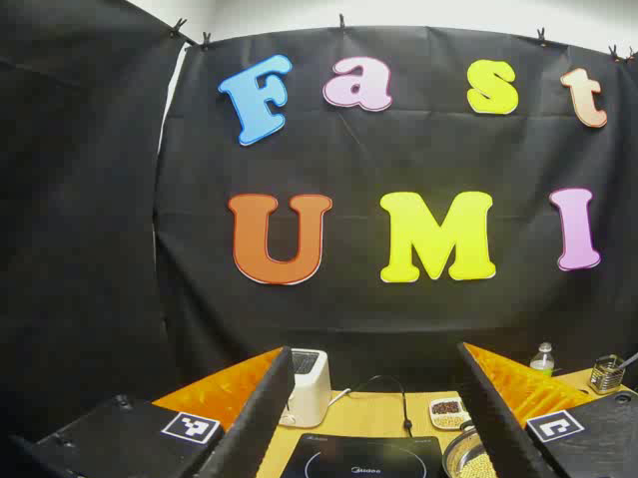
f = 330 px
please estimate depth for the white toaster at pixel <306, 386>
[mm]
Roughly 554 millimeters
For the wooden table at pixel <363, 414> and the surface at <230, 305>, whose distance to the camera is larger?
The surface at <230, 305>
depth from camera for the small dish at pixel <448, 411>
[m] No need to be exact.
Roughly 0.58 meters
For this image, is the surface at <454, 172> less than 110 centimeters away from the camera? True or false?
True
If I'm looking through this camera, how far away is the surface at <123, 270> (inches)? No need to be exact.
Roughly 32 inches
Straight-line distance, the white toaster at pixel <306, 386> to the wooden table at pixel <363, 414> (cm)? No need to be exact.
Roughly 20 centimeters
